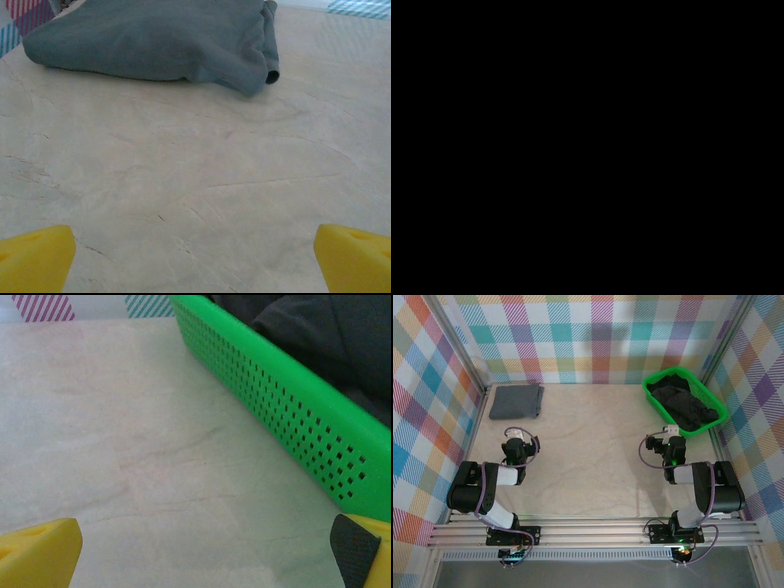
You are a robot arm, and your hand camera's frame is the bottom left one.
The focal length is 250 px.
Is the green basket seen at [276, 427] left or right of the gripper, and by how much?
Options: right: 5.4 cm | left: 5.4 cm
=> right: 5.4 cm
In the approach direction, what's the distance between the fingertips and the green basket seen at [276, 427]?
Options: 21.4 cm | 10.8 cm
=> 10.8 cm
